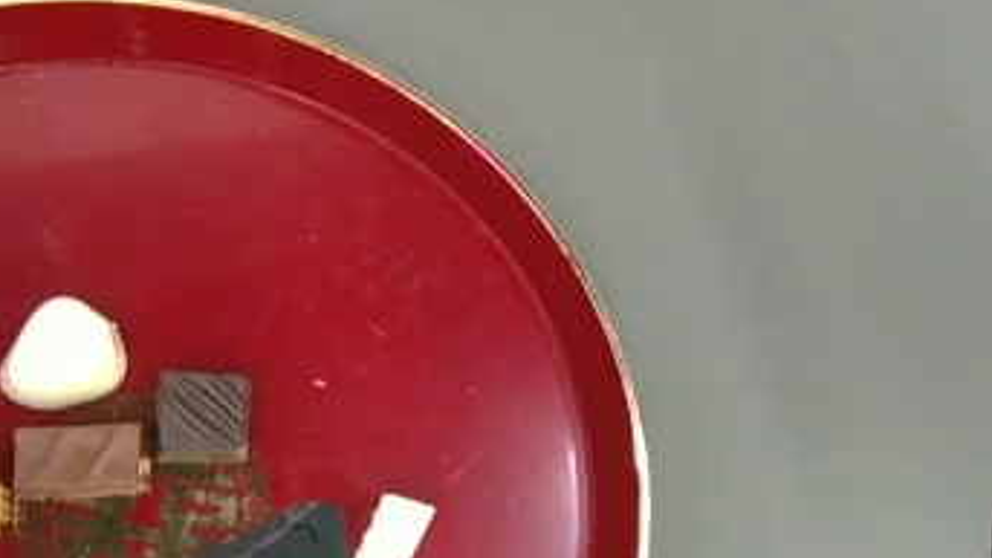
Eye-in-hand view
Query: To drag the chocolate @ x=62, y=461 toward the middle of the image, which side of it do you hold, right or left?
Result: right
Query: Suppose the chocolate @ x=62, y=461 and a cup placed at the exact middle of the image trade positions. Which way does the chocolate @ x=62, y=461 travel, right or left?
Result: right
